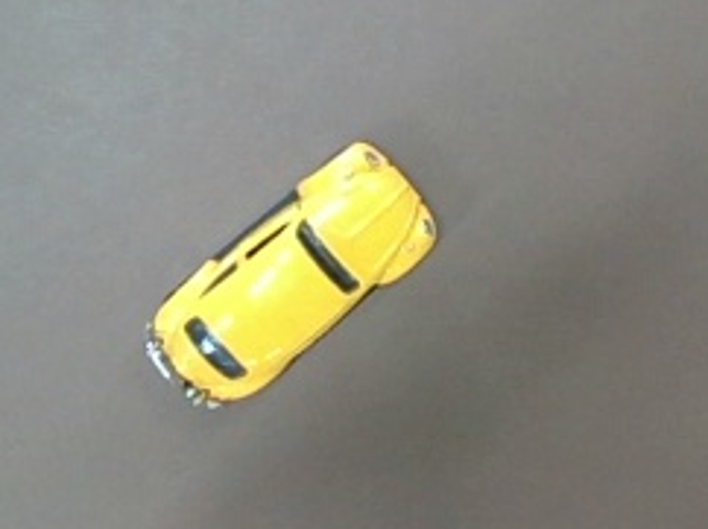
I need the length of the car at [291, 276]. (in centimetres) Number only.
11.1
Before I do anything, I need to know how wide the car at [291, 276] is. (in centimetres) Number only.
4.6
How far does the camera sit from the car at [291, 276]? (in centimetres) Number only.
39.1
